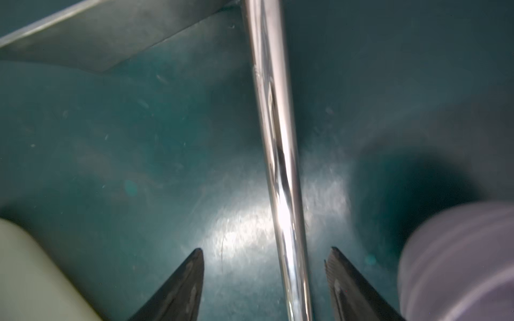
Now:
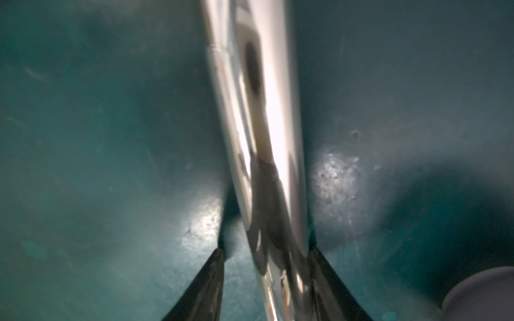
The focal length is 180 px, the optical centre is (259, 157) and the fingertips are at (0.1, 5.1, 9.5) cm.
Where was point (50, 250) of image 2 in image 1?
[139, 188]
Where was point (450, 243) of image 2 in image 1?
[403, 189]
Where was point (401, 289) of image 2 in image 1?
[375, 231]
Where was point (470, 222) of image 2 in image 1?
[413, 173]
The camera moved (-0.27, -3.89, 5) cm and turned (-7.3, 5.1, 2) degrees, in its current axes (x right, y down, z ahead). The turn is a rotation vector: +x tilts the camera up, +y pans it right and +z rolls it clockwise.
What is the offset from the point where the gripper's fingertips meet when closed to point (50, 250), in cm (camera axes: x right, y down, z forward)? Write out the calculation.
In image 1: (139, 188)
Lens distortion: small
Corrected for the turn = (139, 188) rotated by (7.3, -5.1, -2) degrees = (117, 171)
Disparity in y = 171 − 250 = -79 px
Pixels from centre = 171 − 157 = 14 px
Depth = (focal length × move down − pixels from centre × move ahead) / disparity = (180 × (-3.89) − 14 × 5) / (-79) = (-700.2 − 70) / (-79) = -770.2 / (-79) = 9.7 cm
Right of the camera ≈ -11.2 cm
Down from the camera ≈ 4.7 cm
From the fingertips = (right, down, depth) − fingertips = (-11.2, 4.7, 9.7) − (0.1, 5.1, 9.5) = (-11.3, -0.4, 0.2) cm
Between the fingers? no
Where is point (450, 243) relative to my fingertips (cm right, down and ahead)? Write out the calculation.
In image 1: (403, 189)
Lens distortion: small
Corrected for the turn = (403, 189) rotated by (7.3, -5.1, -2) degrees = (377, 160)
Disparity in y = 160 − 243 = -83 px
Pixels from centre = 160 − 157 = 3 px
Depth = (focal length × move down − pixels from centre × move ahead) / disparity = (180 × (-3.89) − 3 × 5) / (-83) = (-700.2 − 15) / (-83) = -715.2 / (-83) = 8.6 cm
Right of the camera ≈ 9.1 cm
Down from the camera ≈ 3.8 cm
From the fingertips = (right, down, depth) − fingertips = (9.1, 3.8, 8.6) − (0.1, 5.1, 9.5) = (9.0, -1.3, -0.9) cm
Between the fingers? no
